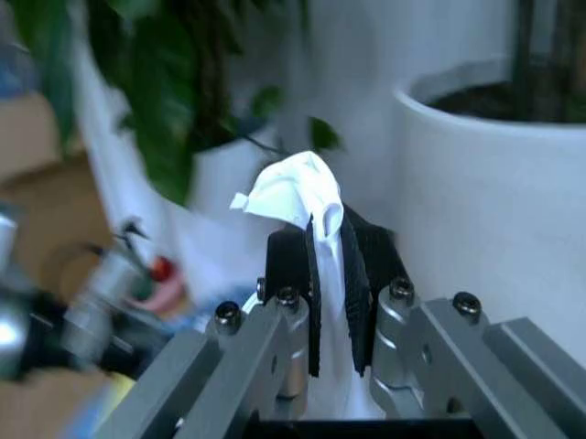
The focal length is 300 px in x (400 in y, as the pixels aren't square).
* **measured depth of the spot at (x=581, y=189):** 265 millimeters
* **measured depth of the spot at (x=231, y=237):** 804 millimeters
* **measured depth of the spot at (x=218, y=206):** 762 millimeters
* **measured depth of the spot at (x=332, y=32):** 936 millimeters
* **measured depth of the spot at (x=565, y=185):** 270 millimeters
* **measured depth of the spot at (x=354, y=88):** 954 millimeters
